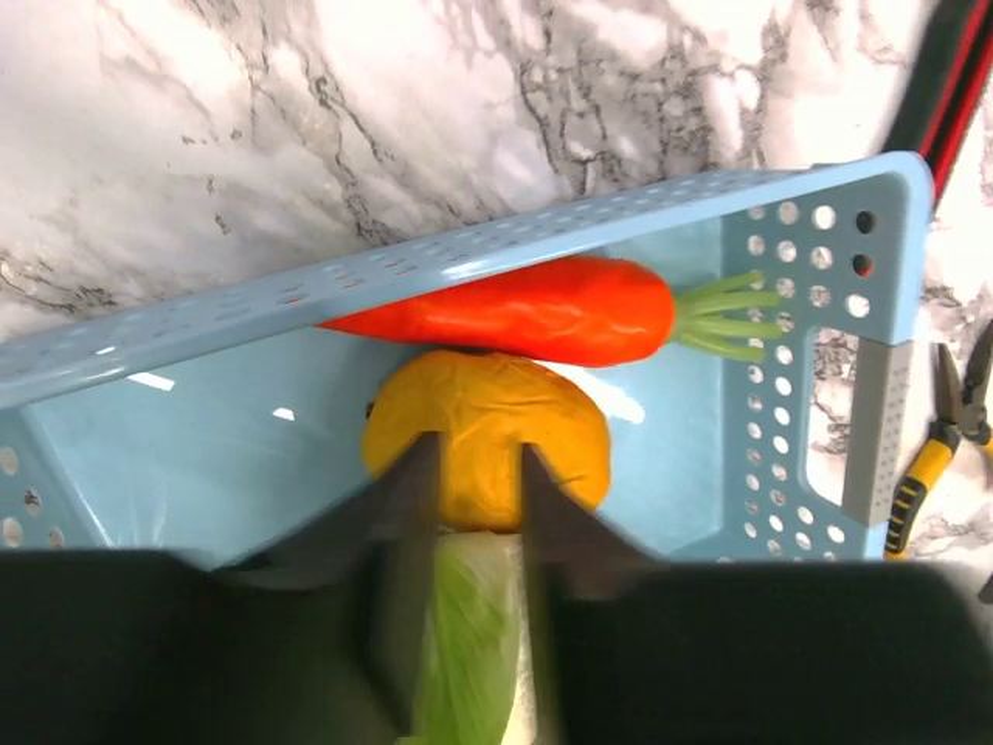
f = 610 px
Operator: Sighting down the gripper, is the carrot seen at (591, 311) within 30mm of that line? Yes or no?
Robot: No.
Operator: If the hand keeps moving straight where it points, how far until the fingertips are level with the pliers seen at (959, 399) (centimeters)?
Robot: 14.0cm.
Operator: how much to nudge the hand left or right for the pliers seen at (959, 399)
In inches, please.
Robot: 11.1in right.
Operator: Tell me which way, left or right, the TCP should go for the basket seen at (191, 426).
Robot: Left.
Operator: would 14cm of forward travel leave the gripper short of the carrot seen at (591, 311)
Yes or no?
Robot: No.
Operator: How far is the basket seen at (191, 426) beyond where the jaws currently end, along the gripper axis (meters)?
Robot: 0.043m.
